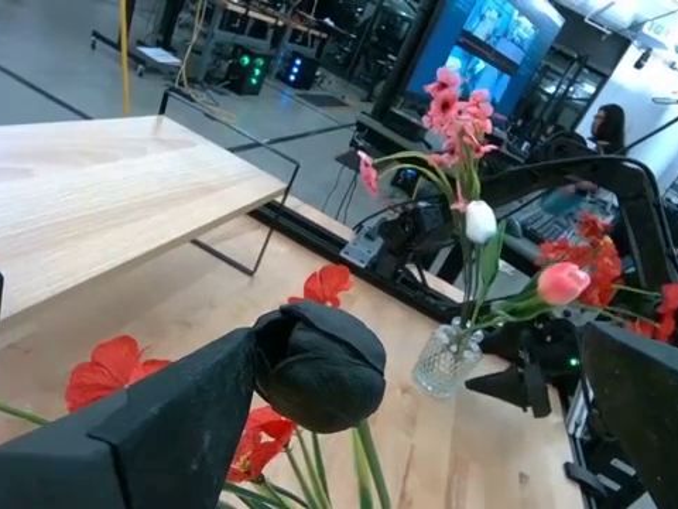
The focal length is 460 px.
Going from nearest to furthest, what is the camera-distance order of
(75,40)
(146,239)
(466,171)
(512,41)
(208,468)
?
(208,468), (146,239), (466,171), (512,41), (75,40)

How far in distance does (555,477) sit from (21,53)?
3977 millimetres

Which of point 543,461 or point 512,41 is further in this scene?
point 512,41

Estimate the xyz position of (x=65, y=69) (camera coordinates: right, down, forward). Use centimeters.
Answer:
(-188.5, -127.8, 331.5)

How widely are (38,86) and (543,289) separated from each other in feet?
11.01

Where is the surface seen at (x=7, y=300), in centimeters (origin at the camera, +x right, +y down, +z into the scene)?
(-18.4, 2.6, 26.7)

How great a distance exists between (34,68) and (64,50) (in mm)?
698

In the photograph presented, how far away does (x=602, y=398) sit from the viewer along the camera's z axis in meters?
0.09

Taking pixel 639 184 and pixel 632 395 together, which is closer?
pixel 632 395

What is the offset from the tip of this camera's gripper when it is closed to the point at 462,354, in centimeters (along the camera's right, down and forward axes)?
(13.5, 10.3, 44.6)

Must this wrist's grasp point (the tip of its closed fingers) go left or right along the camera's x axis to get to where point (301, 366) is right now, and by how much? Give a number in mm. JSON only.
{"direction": "left", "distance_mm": 28}

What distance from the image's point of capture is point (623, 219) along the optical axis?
1.688 feet

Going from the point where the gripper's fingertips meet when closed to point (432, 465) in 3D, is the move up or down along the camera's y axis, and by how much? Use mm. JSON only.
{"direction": "down", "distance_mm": 211}

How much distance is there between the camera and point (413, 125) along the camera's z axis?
134.5 cm

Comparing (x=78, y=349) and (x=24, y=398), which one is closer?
(x=24, y=398)

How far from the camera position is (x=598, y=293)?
488 mm

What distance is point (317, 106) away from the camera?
5028 millimetres

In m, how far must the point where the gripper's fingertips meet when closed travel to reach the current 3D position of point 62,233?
0.31

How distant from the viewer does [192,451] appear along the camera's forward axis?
79 mm

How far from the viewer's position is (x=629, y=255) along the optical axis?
524 millimetres

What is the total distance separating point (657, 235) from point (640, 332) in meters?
0.11

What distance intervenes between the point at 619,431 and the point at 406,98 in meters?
1.27

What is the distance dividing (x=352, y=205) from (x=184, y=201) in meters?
2.82

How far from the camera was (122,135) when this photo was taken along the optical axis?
1.703ft

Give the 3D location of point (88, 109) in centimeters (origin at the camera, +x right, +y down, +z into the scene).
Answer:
(-152.1, -88.3, 290.7)

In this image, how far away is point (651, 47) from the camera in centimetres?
369.6

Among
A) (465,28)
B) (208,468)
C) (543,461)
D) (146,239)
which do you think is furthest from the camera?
(465,28)
